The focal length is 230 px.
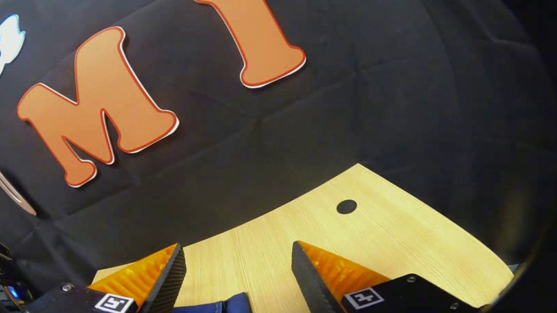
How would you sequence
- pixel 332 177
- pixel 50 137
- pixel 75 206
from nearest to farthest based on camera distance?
pixel 50 137 → pixel 75 206 → pixel 332 177

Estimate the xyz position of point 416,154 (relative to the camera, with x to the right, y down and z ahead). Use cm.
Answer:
(49.8, -0.6, 67.8)

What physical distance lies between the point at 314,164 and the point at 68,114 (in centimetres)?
66.0

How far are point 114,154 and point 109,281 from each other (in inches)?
17.37

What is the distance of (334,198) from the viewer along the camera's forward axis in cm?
62.9

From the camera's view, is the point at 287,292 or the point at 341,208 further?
the point at 341,208

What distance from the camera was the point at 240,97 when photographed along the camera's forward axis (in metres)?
0.45

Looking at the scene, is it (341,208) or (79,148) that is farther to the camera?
(341,208)

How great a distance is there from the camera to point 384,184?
1.946ft

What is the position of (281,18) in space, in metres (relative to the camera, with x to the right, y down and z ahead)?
(0.027, -0.343, 0.403)

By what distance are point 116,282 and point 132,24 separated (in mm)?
488

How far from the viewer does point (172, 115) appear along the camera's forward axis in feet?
1.36

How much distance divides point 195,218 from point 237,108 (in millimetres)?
367

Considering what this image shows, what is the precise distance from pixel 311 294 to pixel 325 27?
0.57 m

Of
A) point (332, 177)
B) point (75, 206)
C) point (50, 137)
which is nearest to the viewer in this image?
point (50, 137)

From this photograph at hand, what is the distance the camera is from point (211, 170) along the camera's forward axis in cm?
51.3

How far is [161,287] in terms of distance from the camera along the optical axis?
0.267 ft

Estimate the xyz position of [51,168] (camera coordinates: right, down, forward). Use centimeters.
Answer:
(-56.9, 4.1, 33.8)

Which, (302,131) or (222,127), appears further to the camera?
(302,131)

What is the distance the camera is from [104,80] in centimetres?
32.1

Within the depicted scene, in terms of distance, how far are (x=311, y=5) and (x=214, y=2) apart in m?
0.23

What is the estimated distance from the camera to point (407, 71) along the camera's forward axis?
1.924 feet

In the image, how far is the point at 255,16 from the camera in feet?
1.25
